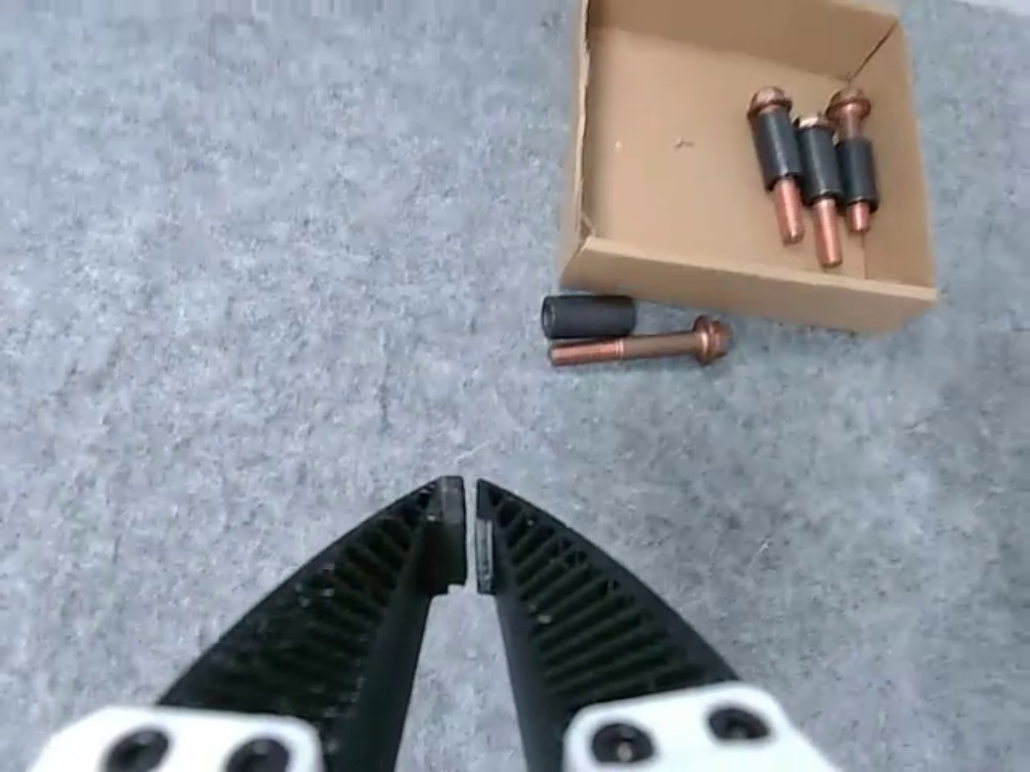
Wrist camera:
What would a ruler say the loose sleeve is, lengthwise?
3.9 cm
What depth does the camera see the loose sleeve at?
29.6 cm
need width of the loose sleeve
1.8 cm
